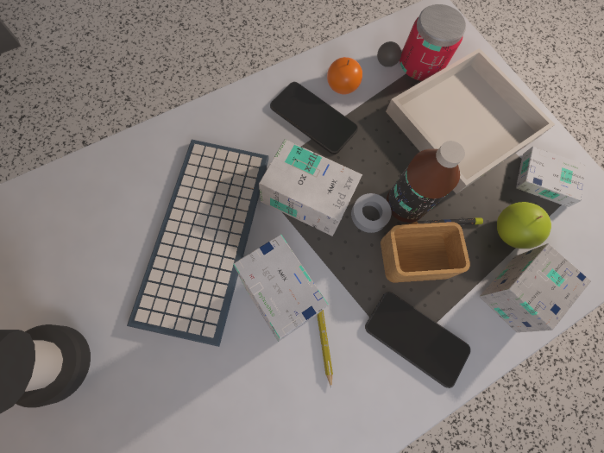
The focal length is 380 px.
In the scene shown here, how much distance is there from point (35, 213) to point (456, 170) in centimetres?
61.0

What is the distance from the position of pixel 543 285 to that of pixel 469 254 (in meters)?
0.110

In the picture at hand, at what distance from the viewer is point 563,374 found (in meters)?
1.383

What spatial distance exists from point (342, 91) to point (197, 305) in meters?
0.421

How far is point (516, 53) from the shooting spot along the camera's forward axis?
181.6 centimetres

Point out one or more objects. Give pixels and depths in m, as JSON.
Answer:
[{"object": "box", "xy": [279, 287], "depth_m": 0.392}, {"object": "phone", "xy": [314, 117], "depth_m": 0.650}, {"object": "bottle", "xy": [425, 181], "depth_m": 0.493}]

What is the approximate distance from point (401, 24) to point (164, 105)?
117.2 centimetres

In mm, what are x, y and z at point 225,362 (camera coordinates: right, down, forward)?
(-106, 188, 533)

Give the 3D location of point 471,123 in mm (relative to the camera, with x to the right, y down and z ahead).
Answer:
(298, -181, 674)

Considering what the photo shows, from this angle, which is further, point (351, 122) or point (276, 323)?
point (351, 122)

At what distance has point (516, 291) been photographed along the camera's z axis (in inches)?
20.07

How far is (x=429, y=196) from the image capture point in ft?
1.673

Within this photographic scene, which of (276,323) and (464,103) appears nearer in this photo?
(276,323)

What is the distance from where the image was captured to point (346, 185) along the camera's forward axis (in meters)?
0.545

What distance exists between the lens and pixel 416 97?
68.3 cm

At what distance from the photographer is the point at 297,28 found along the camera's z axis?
177.8 cm

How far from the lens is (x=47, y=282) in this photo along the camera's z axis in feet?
1.799
